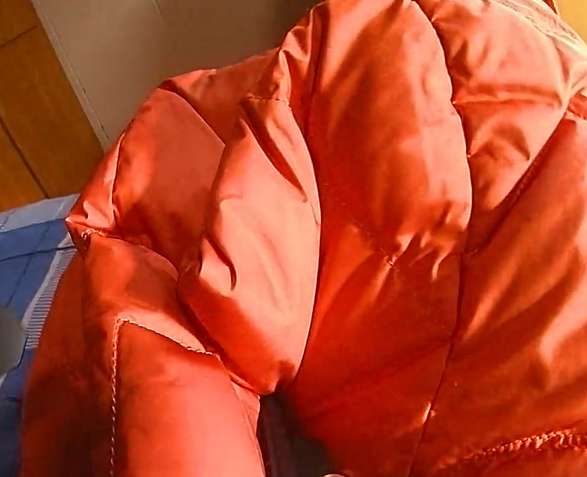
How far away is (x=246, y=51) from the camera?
115.2 centimetres

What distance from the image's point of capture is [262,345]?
10.3 cm

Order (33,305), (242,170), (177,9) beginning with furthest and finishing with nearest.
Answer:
(177,9) → (33,305) → (242,170)

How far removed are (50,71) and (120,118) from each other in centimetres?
31.3

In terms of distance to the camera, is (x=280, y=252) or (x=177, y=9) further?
(x=177, y=9)

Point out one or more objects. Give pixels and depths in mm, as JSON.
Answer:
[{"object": "orange quilted puffer jacket", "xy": [467, 234], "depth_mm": 116}]

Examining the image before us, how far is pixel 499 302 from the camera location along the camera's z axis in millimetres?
109

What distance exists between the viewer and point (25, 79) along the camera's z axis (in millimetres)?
1042

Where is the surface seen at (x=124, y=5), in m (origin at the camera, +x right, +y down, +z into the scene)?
(-0.477, -0.741, 1.064)

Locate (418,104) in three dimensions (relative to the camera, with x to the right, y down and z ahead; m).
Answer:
(0.037, -0.040, 0.115)

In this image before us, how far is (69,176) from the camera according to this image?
126.3cm

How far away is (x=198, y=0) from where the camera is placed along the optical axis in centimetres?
105.0

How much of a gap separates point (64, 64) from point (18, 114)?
29.1 centimetres

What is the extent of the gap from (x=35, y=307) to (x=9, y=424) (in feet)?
0.317

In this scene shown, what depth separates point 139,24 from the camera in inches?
43.63

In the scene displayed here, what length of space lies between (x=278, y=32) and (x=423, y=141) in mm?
1137

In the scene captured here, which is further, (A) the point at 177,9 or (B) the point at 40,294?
(A) the point at 177,9

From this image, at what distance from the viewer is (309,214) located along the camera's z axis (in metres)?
0.113
